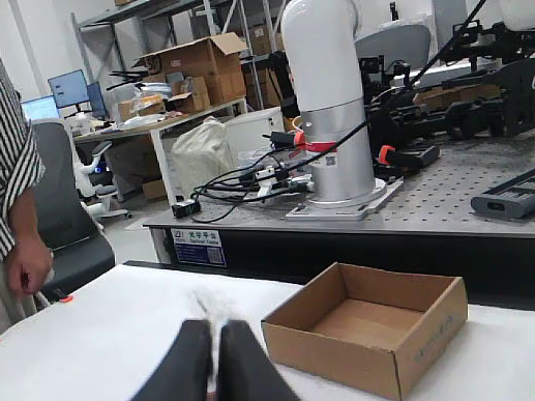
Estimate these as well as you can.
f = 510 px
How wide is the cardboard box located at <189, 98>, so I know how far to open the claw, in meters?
0.287 m
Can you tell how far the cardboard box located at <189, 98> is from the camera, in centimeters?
366.8 cm
